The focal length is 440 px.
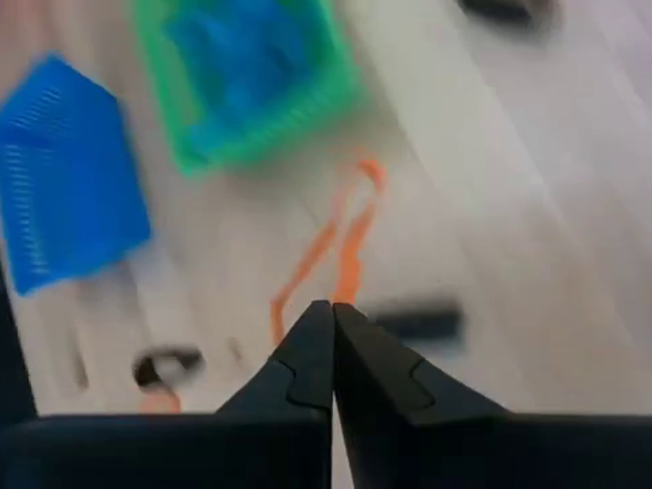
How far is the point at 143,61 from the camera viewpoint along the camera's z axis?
33.6cm

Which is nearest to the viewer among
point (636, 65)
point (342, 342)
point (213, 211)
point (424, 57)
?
point (342, 342)

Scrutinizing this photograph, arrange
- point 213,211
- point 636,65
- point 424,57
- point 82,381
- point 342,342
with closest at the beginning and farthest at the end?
point 342,342 → point 636,65 → point 424,57 → point 213,211 → point 82,381

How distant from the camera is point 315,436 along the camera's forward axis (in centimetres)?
3.5

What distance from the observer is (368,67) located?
252 mm

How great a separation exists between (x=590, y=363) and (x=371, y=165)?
14.1 centimetres

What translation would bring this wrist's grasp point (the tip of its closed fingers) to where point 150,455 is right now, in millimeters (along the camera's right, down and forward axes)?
(-16, -2, -76)

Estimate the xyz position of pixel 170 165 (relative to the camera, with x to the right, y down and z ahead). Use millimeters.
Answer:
(-116, -59, 322)

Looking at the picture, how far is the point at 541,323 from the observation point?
212mm

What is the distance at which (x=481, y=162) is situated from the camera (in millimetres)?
225

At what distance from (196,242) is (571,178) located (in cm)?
22.8

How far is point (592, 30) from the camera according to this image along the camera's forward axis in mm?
205

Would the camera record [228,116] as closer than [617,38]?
No

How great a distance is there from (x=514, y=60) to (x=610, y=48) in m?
0.038

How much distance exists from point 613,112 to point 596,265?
6.7cm

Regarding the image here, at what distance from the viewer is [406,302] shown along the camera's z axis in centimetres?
24.1

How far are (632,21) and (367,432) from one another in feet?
0.707

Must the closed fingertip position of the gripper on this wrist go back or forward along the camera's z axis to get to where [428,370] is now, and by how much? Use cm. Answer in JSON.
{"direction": "back", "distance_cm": 3.6}

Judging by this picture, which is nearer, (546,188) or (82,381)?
(546,188)

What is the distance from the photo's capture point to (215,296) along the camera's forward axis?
0.301 metres

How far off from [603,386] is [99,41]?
424 mm

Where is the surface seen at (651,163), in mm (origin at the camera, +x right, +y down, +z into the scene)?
(136, -34, 195)

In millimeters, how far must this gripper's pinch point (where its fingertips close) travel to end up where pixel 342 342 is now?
23

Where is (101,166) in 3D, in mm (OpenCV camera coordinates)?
(-158, -55, 298)

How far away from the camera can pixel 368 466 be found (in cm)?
7.6

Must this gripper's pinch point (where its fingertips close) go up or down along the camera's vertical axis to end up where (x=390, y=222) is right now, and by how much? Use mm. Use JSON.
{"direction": "up", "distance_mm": 31}

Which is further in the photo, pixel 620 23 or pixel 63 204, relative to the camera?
pixel 63 204
